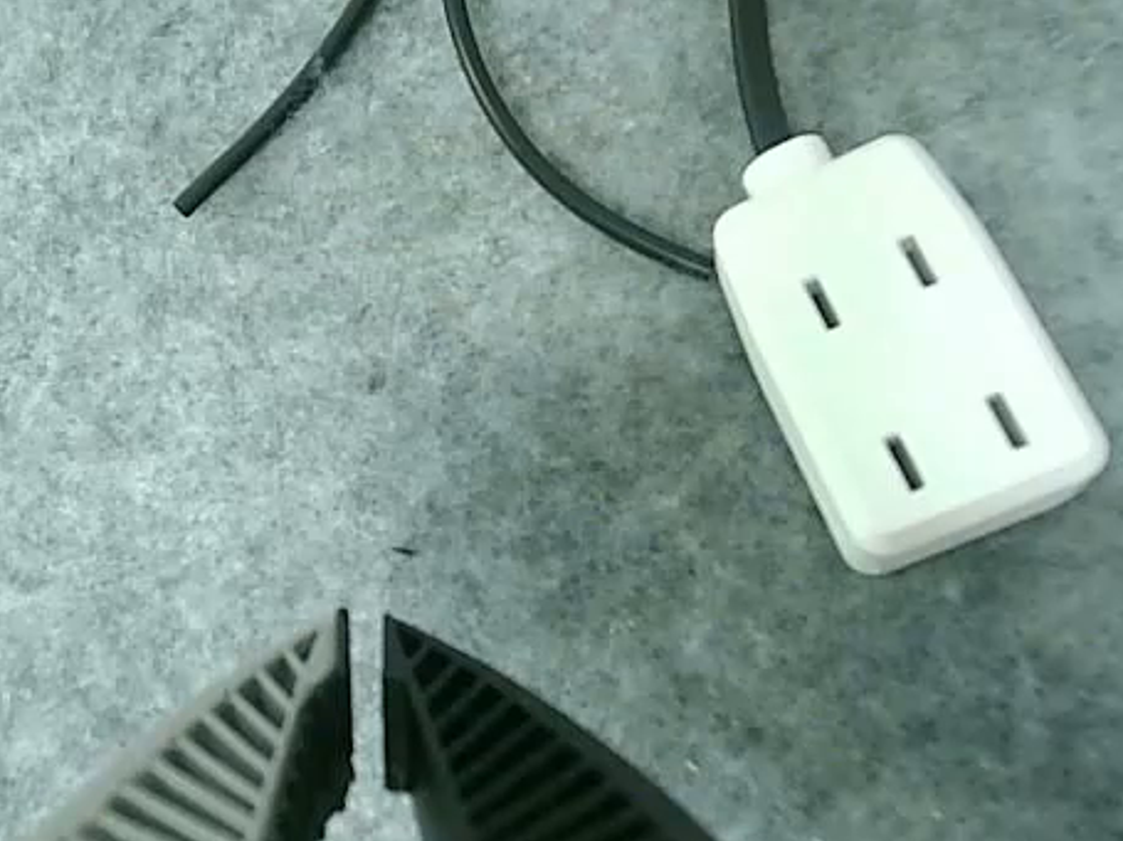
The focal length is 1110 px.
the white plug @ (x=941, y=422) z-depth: 0.13 m.
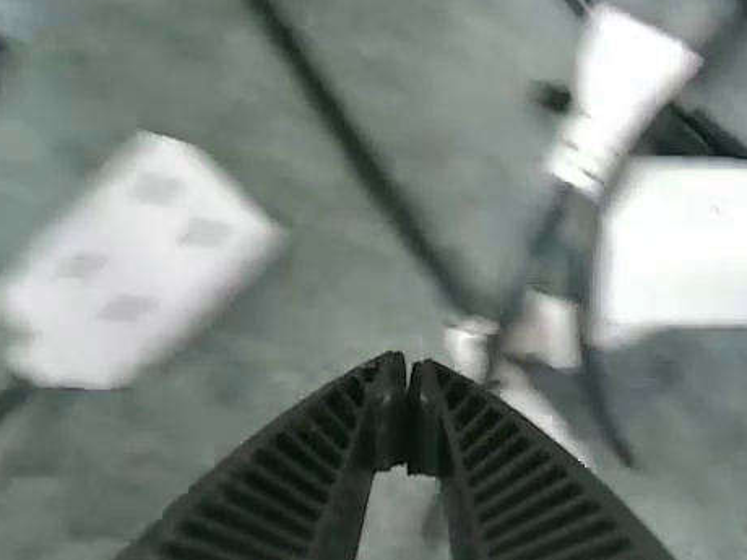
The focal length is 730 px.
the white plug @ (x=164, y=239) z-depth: 0.15 m.
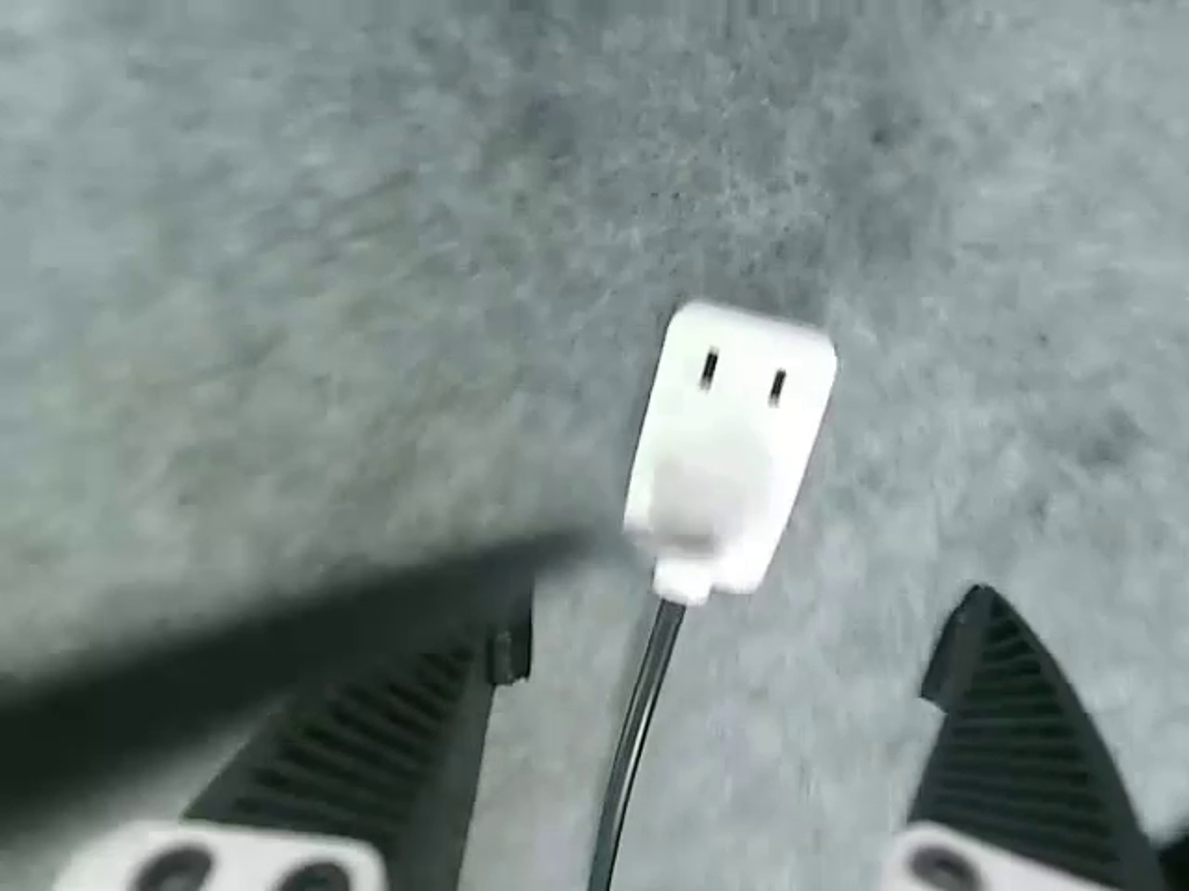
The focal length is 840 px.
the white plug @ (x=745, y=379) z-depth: 0.15 m.
